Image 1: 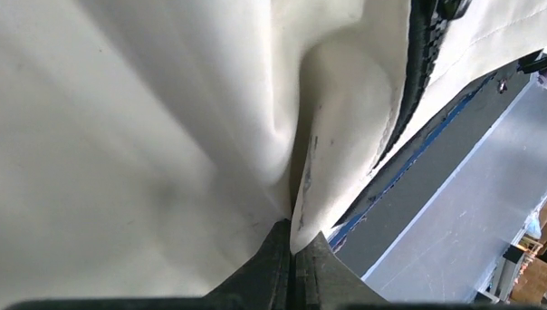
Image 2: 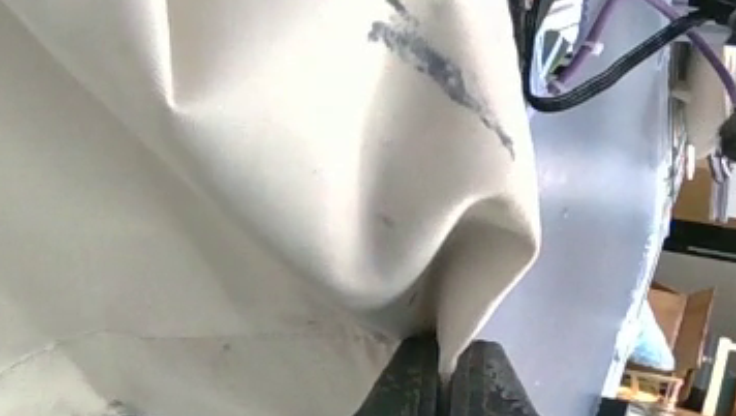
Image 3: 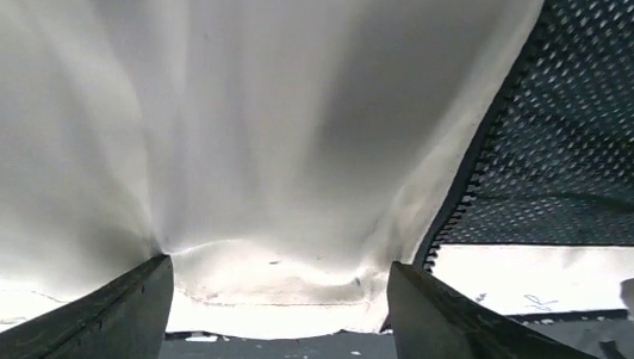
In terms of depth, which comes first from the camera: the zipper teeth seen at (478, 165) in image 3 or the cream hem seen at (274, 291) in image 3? the zipper teeth
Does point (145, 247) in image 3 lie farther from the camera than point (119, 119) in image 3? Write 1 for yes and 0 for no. 1
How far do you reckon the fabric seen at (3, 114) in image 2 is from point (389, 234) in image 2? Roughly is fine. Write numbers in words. sixty-two millimetres
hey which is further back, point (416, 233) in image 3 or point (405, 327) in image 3 point (416, 233) in image 3
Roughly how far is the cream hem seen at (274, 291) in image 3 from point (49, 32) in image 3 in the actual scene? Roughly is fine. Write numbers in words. one hundred three millimetres
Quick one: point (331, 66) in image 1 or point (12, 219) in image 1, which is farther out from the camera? point (331, 66) in image 1
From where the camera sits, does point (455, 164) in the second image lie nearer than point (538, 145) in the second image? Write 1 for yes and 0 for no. 1
